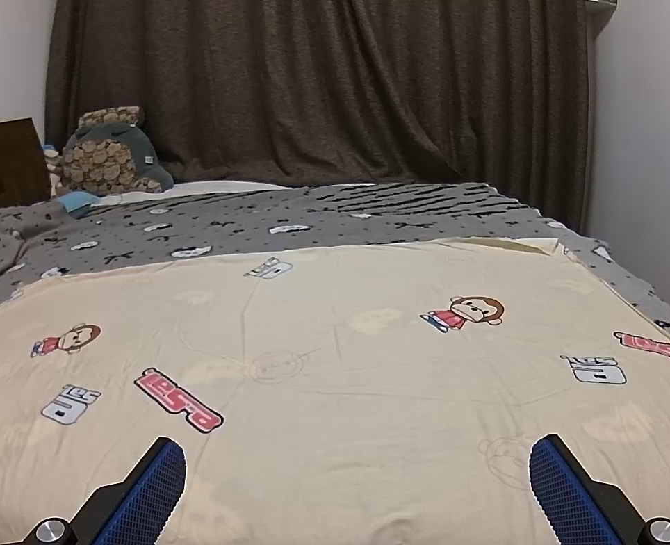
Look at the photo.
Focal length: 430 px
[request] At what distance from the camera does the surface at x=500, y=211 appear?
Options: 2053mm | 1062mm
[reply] 1062mm
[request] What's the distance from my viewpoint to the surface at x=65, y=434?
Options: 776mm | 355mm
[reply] 355mm
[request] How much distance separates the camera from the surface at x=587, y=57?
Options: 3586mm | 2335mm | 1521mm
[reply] 1521mm
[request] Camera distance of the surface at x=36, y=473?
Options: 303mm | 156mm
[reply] 303mm
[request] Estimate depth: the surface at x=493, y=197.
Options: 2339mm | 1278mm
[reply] 1278mm
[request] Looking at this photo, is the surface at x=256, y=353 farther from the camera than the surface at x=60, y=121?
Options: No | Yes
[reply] No
